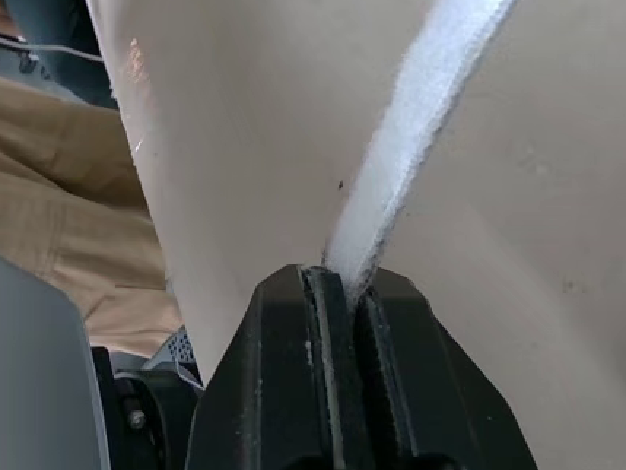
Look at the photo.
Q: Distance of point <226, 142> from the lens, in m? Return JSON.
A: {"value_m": 0.172}
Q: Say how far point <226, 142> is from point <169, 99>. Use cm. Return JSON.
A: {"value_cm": 4.1}
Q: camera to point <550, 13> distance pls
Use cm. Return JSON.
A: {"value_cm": 10.6}
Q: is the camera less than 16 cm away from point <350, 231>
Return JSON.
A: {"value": true}
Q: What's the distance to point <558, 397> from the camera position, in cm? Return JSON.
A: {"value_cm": 9.6}
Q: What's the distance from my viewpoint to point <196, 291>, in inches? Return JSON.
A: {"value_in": 6.7}
